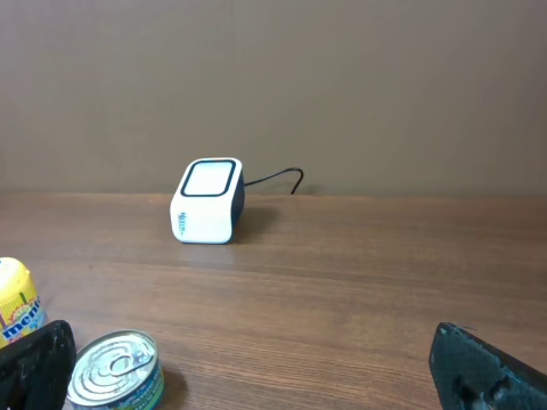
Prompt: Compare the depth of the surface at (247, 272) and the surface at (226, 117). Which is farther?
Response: The surface at (226, 117) is more distant.

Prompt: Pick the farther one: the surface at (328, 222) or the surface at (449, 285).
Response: The more distant is the surface at (328, 222).

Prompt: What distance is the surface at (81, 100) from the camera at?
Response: The surface at (81, 100) sits about 67.5 centimeters away.

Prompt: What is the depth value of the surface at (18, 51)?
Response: 65.6 centimeters.

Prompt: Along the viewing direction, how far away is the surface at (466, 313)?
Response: I'd say 36.3 centimeters.

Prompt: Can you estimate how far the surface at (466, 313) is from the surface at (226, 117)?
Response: Around 45.9 centimeters, point to point.

